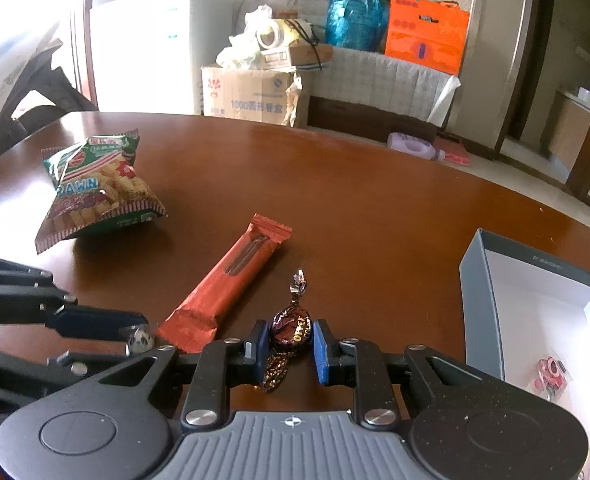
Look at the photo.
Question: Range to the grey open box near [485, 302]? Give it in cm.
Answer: 16.0 cm

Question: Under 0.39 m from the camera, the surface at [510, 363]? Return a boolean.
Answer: true

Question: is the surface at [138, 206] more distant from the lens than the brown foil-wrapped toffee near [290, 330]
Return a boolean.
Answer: true

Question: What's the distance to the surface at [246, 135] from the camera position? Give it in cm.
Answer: 40.1 cm

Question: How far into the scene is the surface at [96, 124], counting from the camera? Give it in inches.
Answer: 17.8 in

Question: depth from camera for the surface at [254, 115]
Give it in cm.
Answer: 138.8 cm

